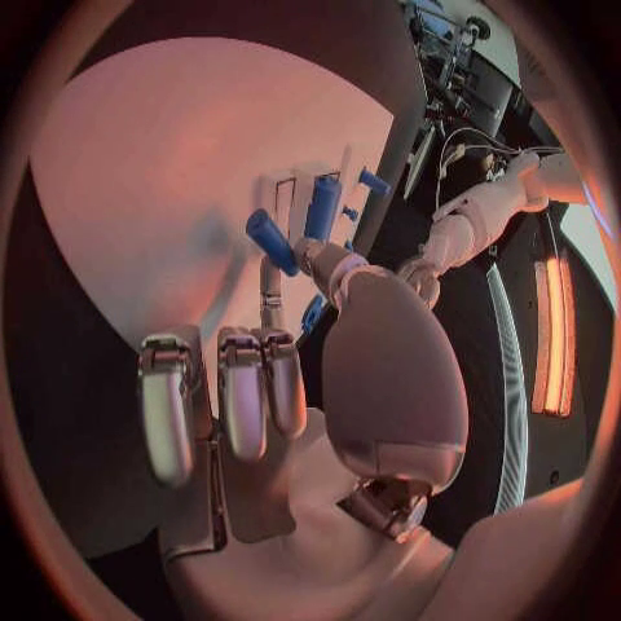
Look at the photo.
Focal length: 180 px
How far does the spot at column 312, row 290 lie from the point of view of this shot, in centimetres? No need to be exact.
31 cm
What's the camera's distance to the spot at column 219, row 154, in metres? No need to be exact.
0.07 m
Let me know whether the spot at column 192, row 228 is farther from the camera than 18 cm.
no
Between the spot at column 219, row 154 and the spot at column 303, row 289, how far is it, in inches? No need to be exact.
8 in
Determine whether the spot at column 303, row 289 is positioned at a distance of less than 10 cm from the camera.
no
